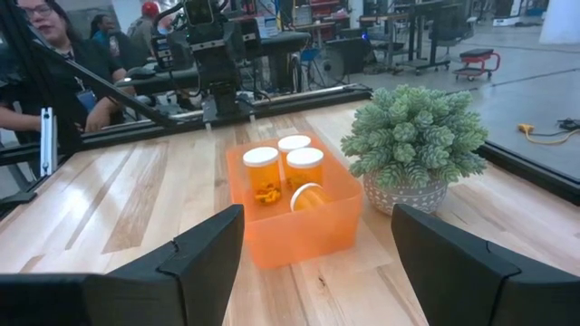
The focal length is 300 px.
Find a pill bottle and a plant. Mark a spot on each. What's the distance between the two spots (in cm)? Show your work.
Pill bottle: pixel (260, 158), depth ≈ 37.1 cm
Plant: pixel (415, 137), depth ≈ 28.9 cm
Gap in the image plane ≈ 16.2 cm
Depth gap = 37.1 - 28.9 = 8.2 cm
Straight-line distance = √(gap in the image plane² + depth gap²) = √(16.2² + 8.2²) = 18.2 cm
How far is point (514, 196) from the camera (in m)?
0.355
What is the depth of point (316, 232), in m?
0.284
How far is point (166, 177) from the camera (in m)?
0.506
